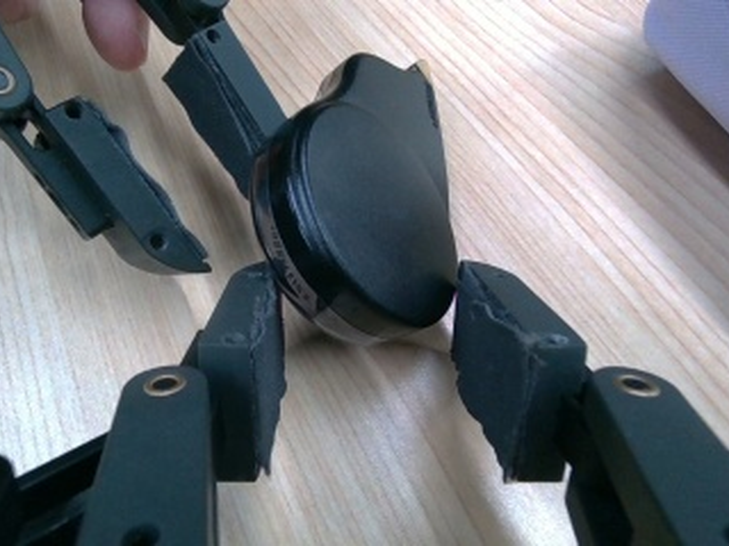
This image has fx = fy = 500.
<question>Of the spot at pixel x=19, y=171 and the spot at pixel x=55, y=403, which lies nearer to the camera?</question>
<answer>The spot at pixel x=55, y=403.</answer>
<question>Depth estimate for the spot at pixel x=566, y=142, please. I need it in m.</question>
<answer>0.150m.</answer>
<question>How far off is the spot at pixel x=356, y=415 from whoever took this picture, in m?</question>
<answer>0.103m.</answer>
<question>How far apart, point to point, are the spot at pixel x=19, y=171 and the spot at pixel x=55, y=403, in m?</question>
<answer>0.072m.</answer>
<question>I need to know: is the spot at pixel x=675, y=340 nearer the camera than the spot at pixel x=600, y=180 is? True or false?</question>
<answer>True.</answer>
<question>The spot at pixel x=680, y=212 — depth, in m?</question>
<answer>0.138m.</answer>
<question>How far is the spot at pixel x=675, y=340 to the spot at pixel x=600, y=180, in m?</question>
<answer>0.049m.</answer>
